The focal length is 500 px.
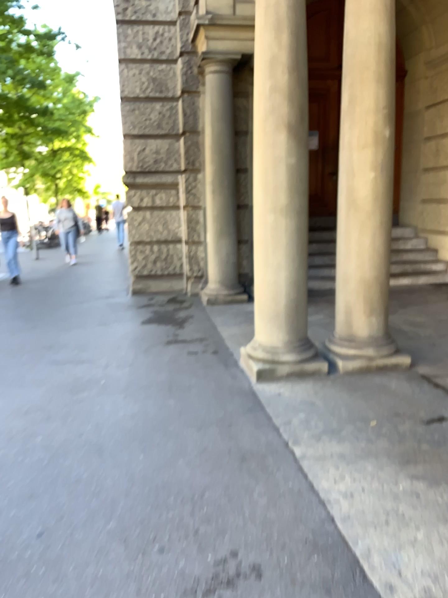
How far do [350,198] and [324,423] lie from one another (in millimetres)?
1748

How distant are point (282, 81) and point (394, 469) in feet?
8.65

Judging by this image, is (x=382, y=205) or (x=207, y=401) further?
(x=382, y=205)

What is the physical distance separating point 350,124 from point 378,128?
0.68 feet

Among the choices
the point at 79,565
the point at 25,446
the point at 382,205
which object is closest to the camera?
the point at 79,565

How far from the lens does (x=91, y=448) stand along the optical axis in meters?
2.90

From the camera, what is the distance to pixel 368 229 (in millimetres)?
3822

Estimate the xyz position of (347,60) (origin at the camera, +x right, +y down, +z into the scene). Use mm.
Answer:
(904, -1739, 3707)

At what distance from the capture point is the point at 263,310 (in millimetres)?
3877

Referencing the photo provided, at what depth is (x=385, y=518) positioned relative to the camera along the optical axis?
215cm

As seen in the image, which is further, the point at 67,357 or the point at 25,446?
the point at 67,357

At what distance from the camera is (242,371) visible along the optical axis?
159 inches

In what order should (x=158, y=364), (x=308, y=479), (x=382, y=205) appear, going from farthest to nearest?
(x=158, y=364) → (x=382, y=205) → (x=308, y=479)

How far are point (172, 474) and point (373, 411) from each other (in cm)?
139

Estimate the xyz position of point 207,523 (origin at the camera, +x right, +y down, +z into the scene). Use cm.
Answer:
(-7, 97, 217)

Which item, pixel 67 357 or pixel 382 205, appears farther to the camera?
pixel 67 357

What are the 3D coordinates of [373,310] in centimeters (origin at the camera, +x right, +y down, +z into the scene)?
(116, 11, 395)

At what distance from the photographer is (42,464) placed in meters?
2.75

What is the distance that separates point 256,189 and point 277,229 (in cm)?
33

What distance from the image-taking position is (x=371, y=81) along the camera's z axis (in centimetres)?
366

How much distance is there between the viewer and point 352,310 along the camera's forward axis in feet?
13.2

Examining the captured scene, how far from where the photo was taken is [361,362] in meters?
3.92

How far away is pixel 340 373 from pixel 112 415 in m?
1.74
